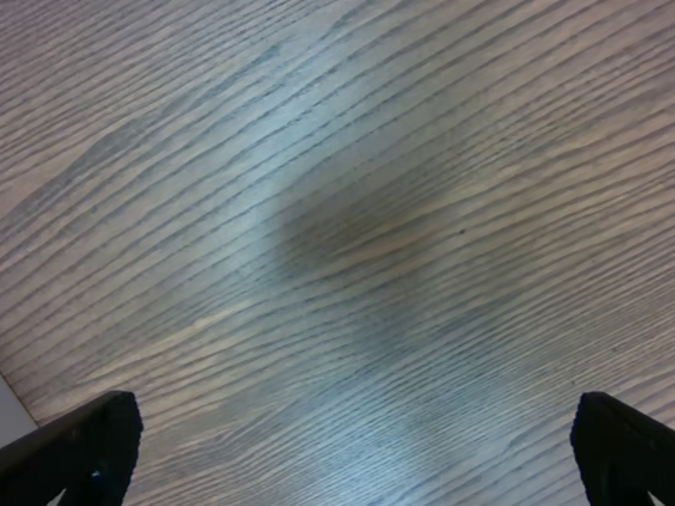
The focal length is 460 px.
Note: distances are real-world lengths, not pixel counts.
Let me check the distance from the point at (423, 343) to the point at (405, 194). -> 94 mm
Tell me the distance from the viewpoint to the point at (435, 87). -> 255 mm
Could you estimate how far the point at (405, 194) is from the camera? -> 267 mm
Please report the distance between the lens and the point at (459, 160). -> 263 mm
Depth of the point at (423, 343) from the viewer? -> 285 mm
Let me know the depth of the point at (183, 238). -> 271 mm
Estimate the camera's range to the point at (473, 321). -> 282 mm
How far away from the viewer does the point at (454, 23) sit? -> 248 mm
